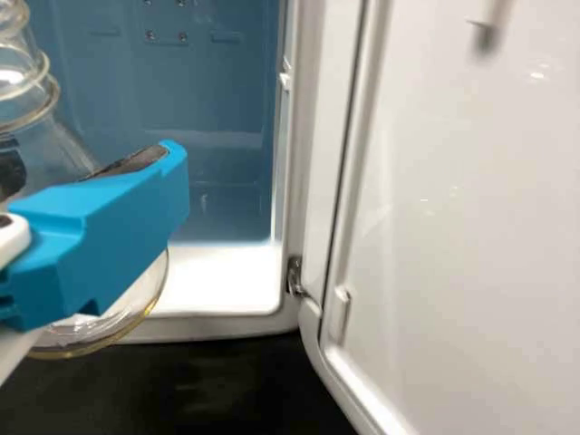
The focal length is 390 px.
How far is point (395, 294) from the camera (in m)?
0.194
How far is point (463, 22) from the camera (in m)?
0.139
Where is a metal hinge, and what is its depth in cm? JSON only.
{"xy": [294, 287], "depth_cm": 27.1}
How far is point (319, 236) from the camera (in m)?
0.237
